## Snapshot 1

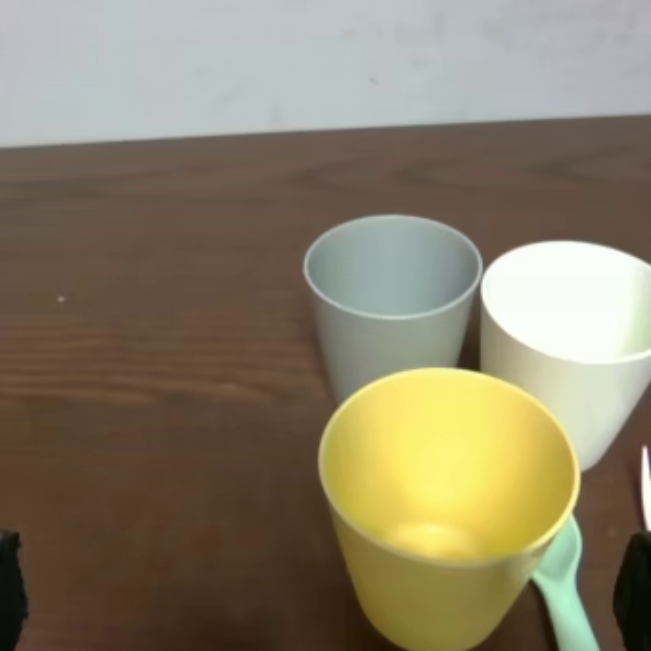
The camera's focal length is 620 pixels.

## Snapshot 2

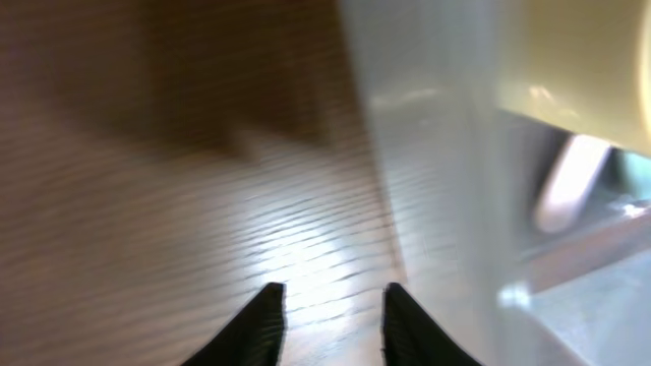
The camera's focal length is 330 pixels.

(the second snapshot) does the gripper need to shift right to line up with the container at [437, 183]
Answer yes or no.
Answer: Yes
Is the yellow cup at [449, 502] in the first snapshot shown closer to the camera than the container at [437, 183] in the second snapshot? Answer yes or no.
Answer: No
